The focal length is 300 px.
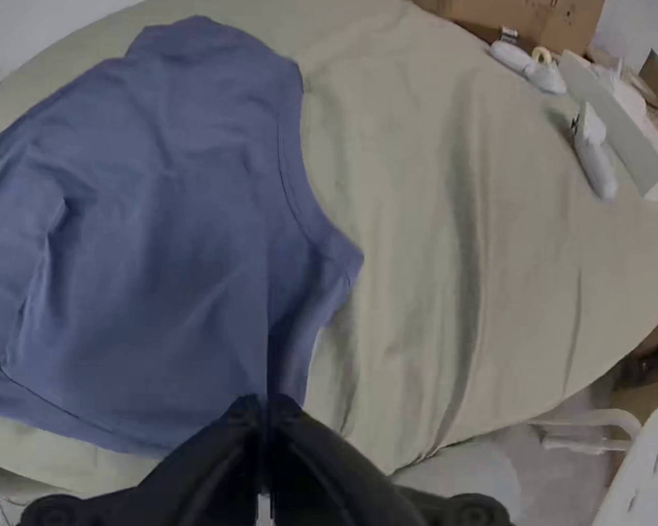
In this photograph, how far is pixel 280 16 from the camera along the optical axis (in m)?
0.366

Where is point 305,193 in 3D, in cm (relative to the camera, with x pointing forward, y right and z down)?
(20.2, -1.6, -4.8)

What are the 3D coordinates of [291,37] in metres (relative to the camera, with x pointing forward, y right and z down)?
(0.322, -0.032, -0.303)

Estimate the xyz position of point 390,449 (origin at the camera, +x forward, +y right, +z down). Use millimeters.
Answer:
(141, 39, 100)

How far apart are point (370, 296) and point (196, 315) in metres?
0.103

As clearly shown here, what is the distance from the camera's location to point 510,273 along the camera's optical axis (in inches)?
7.39

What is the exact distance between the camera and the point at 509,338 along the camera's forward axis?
0.168m

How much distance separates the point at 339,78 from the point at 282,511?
0.339 meters

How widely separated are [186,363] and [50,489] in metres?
0.149

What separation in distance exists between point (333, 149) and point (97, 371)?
0.758ft

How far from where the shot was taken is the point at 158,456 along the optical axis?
0.387 ft

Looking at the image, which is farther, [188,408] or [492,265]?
[492,265]

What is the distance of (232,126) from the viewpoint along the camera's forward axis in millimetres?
220

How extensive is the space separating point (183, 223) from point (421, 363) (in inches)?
6.91

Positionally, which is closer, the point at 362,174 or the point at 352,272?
the point at 352,272

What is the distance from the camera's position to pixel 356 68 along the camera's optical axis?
285 millimetres

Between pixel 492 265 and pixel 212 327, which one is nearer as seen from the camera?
pixel 212 327

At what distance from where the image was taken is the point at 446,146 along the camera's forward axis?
23.6 centimetres

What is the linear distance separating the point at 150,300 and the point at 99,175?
0.444 ft

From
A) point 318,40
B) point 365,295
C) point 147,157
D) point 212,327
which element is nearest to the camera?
point 212,327

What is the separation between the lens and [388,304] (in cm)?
17.3

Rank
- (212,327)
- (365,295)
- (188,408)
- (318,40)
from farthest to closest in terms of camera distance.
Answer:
(318,40)
(365,295)
(212,327)
(188,408)

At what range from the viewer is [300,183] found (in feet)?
0.676
